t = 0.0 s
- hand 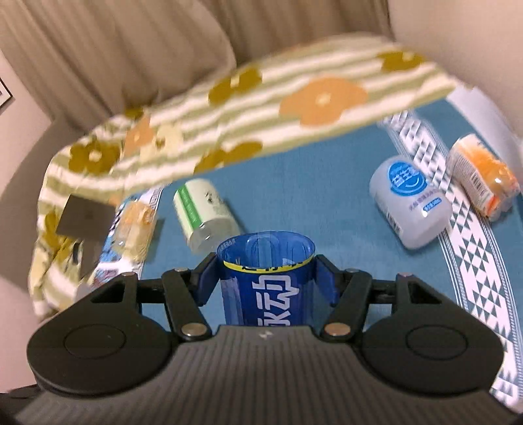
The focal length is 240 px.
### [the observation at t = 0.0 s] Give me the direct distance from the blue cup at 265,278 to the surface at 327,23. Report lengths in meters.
That's roughly 1.428 m.

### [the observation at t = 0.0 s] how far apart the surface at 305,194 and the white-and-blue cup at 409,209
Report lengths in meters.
About 0.142 m apart.

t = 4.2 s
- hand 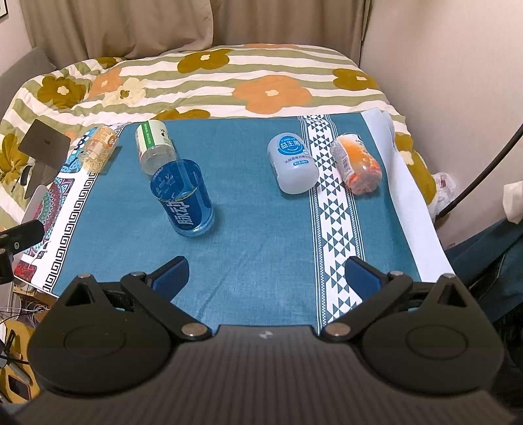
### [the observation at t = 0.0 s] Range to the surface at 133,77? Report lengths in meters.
That's 1.201 m.

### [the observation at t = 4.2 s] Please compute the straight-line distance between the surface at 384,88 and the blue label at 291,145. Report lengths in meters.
Just about 1.044 m.

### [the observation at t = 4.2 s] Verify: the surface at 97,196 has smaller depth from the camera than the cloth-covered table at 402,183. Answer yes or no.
No.

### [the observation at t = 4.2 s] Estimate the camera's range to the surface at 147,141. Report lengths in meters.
Roughly 0.347 m from the viewpoint.

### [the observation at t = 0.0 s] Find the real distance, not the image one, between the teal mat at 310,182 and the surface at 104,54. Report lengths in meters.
I'd say 1.489 m.

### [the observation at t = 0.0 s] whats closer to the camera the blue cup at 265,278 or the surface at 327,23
The blue cup at 265,278 is in front.

